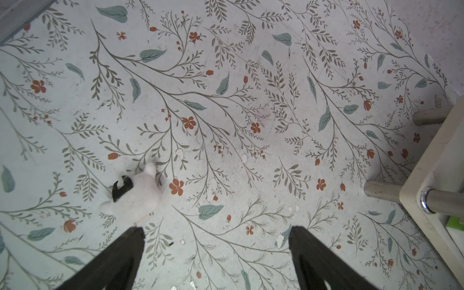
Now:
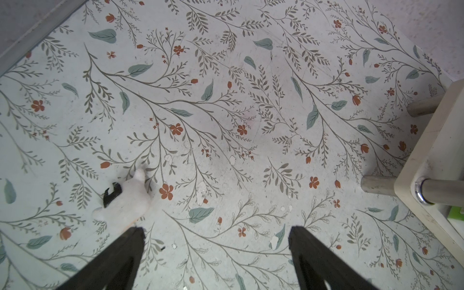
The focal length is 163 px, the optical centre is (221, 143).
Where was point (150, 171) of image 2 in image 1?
[160, 165]
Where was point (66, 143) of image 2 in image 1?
[71, 130]
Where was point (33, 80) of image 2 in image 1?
[33, 56]
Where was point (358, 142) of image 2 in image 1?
[365, 148]
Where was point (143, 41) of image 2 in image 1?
[157, 23]
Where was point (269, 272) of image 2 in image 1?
[273, 269]
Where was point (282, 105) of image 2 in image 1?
[297, 104]
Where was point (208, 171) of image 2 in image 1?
[219, 168]
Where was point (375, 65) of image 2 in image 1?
[388, 71]
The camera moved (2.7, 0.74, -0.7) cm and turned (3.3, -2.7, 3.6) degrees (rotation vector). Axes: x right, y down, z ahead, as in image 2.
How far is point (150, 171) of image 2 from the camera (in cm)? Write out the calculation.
Same point in image 1: (160, 165)
Lens distortion: small
Corrected for the turn = (160, 165) rotated by (-3.3, 2.7, -3.6) degrees = (170, 178)
Disparity in x = 170 - 150 = 20 px
Pixels from centre = 170 - 221 = -51 px
Depth = (focal length * move right - pixels from centre * move ahead) / disparity = (163 * 2.7 - (-51) * (-0.7)) / 20 = (440.1 - 35.7) / 20 = 404.4 / 20 = 20.2 cm
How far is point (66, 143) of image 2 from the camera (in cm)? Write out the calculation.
Same point in image 1: (71, 130)
Lens distortion: small
Corrected for the turn = (71, 130) rotated by (-3.3, 2.7, -3.6) degrees = (85, 149)
Disparity in x = 85 - 66 = 19 px
Pixels from centre = 85 - 221 = -136 px
Depth = (focal length * move right - pixels from centre * move ahead) / disparity = (163 * 2.7 - (-136) * (-0.7)) / 19 = (440.1 - 95.2) / 19 = 344.9 / 19 = 18.2 cm
